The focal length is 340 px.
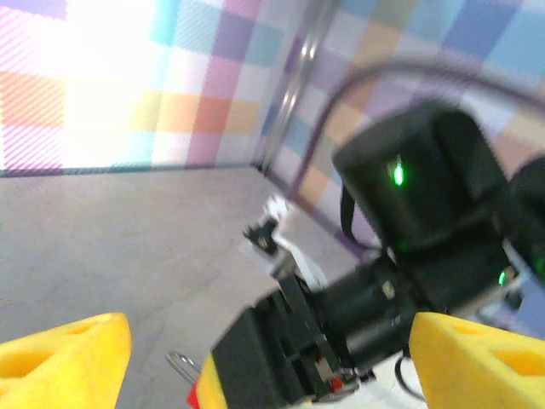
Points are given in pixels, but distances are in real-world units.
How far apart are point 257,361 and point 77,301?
32.1 centimetres

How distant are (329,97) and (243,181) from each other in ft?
0.966

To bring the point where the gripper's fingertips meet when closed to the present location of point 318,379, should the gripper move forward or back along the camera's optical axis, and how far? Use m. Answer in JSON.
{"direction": "forward", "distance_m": 0.087}

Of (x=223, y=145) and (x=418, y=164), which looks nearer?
(x=418, y=164)

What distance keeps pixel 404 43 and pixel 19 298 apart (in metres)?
0.775

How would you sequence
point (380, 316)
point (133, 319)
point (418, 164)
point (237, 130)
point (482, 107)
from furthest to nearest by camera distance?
point (237, 130)
point (482, 107)
point (133, 319)
point (380, 316)
point (418, 164)

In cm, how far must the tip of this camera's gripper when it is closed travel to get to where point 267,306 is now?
11.5

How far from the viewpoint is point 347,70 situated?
2.546 feet

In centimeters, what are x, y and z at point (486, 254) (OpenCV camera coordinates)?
(11.5, 2.6, 17.4)

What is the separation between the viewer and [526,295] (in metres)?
0.570

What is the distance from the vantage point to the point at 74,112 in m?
0.586

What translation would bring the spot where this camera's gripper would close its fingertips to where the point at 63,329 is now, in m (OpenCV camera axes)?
(-0.051, -0.005, -0.012)

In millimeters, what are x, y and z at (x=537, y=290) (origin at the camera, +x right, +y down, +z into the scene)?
(455, 144, 558)

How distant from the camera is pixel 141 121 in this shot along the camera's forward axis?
67.6cm

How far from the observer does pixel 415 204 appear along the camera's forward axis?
0.529ft

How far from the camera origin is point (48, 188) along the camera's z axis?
0.566 meters

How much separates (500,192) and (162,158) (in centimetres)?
70.2

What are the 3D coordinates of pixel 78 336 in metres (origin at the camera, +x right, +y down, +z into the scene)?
(-0.043, 0.030, 0.076)

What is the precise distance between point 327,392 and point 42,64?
606 millimetres

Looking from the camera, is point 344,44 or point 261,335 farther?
point 344,44

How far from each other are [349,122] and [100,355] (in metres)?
0.782

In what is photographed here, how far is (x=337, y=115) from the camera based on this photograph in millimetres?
809

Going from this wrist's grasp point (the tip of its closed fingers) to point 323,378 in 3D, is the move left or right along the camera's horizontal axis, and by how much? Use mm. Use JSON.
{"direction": "right", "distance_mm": 28}

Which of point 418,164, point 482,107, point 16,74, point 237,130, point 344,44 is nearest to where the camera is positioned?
point 418,164

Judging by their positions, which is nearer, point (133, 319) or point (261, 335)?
point (261, 335)

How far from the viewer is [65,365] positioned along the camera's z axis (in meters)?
0.066

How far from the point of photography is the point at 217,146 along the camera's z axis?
84.5 cm
